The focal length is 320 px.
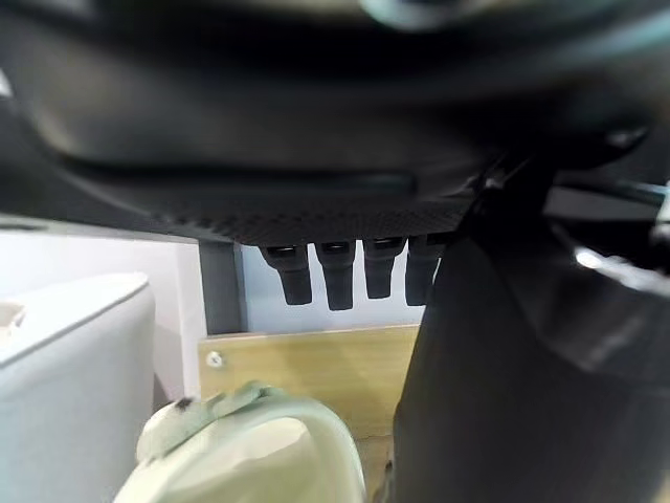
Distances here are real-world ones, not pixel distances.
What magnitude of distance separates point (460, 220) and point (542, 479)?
5.5 cm

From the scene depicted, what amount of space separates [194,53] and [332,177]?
0.091 feet

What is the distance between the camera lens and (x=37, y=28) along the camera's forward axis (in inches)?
1.47

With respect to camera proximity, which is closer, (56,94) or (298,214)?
(56,94)

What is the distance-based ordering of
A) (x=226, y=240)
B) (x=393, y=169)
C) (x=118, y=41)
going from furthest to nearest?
(x=226, y=240) > (x=393, y=169) > (x=118, y=41)

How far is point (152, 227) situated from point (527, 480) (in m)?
0.095

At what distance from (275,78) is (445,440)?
0.273 feet

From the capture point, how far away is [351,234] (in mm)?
86

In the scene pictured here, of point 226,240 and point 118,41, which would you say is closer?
point 118,41

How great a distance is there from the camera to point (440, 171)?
0.200ft

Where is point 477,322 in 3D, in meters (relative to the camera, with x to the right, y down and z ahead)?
(0.027, 0.012, 0.067)

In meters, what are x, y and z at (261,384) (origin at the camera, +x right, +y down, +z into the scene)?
(-0.037, 0.050, 0.133)

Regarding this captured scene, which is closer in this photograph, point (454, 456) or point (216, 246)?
point (454, 456)

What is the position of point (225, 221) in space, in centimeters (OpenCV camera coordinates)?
(-2.9, -1.0, 7.3)

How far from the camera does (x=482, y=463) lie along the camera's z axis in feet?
0.233

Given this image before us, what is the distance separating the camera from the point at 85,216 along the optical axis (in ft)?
0.203

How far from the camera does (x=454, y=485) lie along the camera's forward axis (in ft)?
0.243

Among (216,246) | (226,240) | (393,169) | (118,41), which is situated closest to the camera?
(118,41)

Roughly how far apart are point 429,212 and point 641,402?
50mm

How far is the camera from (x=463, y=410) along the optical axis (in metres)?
0.074

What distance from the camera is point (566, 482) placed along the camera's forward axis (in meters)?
0.059

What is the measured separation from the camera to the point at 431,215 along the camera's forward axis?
7.5cm
